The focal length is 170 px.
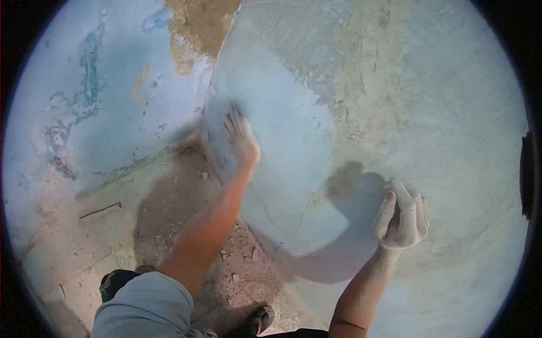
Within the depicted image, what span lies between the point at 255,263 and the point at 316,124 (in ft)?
2.05

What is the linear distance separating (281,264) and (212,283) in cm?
29.4

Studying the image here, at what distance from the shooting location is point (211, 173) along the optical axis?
0.73 metres

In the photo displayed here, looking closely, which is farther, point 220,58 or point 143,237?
point 143,237

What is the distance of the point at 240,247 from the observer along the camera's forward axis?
68.1 cm

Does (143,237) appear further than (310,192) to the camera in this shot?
Yes

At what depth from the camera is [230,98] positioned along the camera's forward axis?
419 millimetres

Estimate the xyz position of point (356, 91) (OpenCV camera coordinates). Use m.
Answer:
(0.131, -0.127, 0.214)

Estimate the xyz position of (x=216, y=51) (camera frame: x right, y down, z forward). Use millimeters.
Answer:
(-142, -335, 362)

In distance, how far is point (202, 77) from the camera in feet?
1.40

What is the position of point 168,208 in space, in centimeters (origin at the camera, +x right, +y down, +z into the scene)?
(-41.5, 13.4, 61.4)

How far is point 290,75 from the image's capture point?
27.8 cm

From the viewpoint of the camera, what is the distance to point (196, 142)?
0.71 m

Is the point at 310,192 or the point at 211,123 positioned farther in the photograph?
the point at 211,123

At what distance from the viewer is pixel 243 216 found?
0.70 metres

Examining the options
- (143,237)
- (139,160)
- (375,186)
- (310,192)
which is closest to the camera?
(375,186)

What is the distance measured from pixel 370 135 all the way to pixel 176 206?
27.41 inches

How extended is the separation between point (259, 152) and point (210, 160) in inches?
14.27

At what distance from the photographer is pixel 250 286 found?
62.3cm

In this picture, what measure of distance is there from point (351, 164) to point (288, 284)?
25.64 inches

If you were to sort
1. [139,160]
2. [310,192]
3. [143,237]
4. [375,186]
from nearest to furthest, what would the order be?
1. [375,186]
2. [310,192]
3. [143,237]
4. [139,160]

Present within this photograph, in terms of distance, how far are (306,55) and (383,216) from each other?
279mm

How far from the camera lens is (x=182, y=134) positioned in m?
0.62
